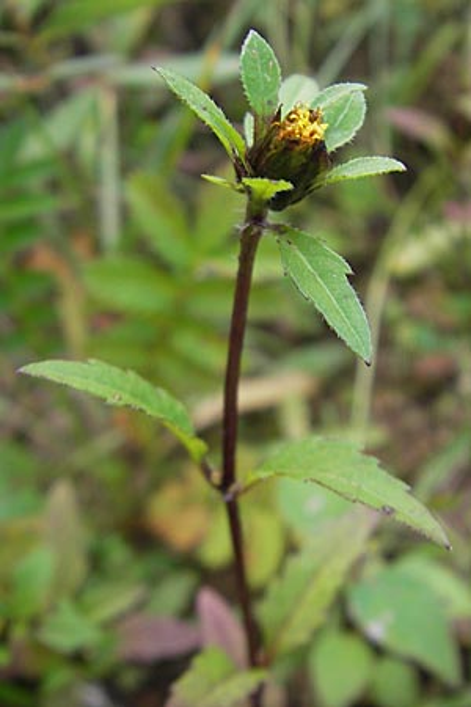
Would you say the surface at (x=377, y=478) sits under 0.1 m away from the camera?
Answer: no
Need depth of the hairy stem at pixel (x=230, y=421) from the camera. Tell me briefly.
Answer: It's about 0.218 m away.
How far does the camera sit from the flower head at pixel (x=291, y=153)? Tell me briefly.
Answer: Maybe 0.190 m.
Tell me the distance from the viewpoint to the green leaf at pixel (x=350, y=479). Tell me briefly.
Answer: Looks like 0.208 m.
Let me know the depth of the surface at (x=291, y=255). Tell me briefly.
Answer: Close to 0.195 m.
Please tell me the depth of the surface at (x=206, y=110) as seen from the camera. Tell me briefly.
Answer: It's roughly 0.192 m from the lens.
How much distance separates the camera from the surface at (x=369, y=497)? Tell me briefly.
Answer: Roughly 0.203 m.
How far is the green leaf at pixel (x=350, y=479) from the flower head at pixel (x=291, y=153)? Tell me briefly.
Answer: They're about 0.049 m apart.
